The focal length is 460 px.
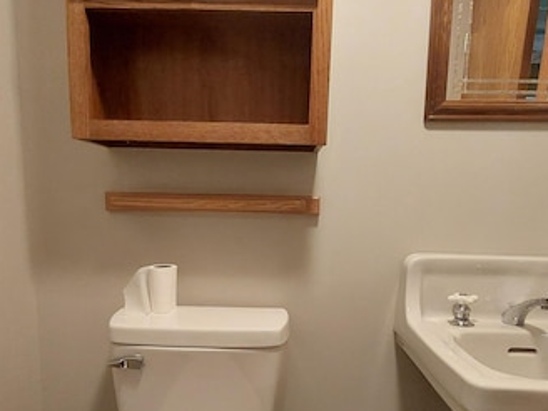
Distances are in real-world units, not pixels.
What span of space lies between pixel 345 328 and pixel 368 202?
33 centimetres

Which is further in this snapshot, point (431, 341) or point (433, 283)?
point (433, 283)

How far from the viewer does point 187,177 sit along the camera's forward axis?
1.18m

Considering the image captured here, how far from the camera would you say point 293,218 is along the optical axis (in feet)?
3.82

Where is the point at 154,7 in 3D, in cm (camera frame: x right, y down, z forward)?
(-24, -38, 100)

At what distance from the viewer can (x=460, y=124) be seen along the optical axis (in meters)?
1.14

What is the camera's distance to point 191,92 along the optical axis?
117 cm

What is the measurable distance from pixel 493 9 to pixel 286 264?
77cm

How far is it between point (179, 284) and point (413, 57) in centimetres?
79

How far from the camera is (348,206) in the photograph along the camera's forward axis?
3.80 feet

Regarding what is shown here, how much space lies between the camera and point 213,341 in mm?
982

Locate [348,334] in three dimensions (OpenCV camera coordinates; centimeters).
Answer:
(19, 34, 116)

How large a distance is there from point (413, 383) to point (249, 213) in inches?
24.2

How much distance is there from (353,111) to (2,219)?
33.4 inches

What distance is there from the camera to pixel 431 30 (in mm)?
1128

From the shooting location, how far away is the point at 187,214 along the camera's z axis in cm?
118

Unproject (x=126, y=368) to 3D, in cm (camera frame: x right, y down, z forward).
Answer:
(-32, 36, 98)

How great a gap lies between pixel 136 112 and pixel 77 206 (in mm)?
275

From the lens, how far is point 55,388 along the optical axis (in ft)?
3.95

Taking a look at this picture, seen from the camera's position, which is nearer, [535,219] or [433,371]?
[433,371]

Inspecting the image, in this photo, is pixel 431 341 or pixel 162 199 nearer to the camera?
pixel 431 341
